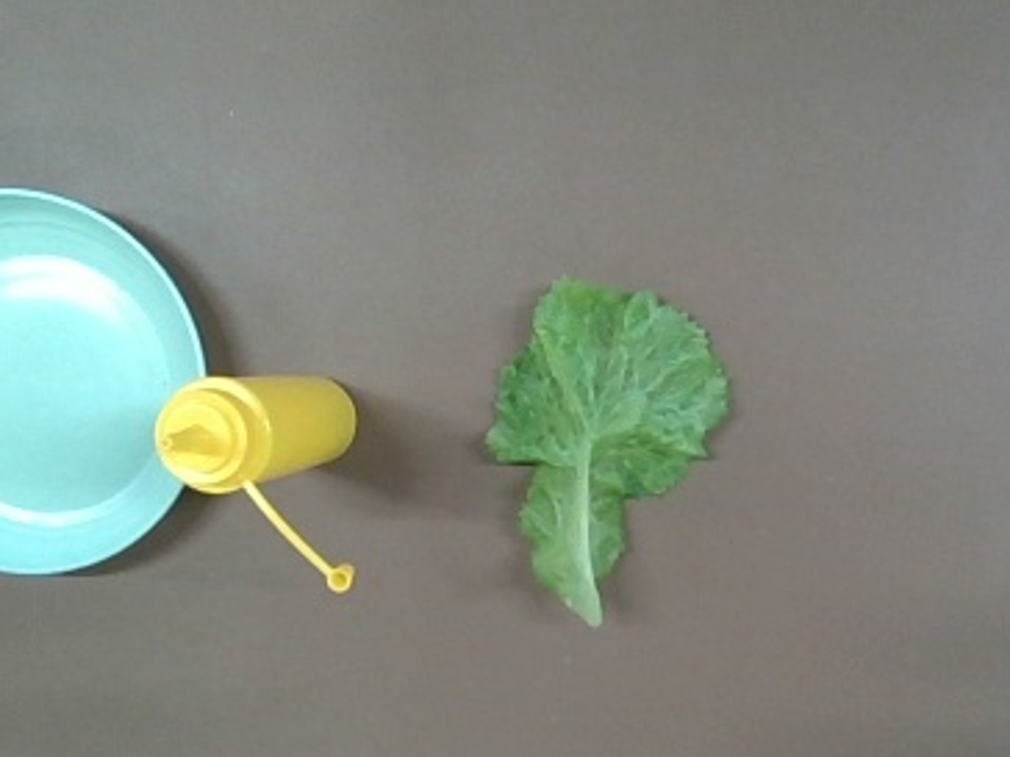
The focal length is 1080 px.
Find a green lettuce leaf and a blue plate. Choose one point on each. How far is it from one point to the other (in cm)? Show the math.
Green lettuce leaf: pixel (614, 395), depth: about 54.8 cm
Blue plate: pixel (9, 347), depth: about 56.7 cm
Difference in the image plane: about 32.2 cm
Depth difference = 56.7 - 54.8 = 1.9 cm
Distance = sqrt(difference in the image plane^2 + depth difference^2) = sqrt(32.2^2 + 1.9^2) = 32.3 cm
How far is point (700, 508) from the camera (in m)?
0.57
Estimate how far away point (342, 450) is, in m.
0.56
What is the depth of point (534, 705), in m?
0.59
